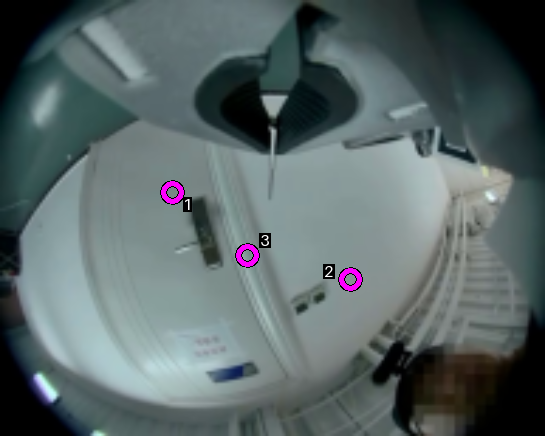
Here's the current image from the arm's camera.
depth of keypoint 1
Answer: About 536 millimeters.
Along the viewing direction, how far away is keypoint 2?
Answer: Looks like 660 millimeters.
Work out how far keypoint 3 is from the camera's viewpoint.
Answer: Keypoint 3 sits about 559 millimeters away.
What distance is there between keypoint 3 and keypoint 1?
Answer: Looks like 477 millimeters.
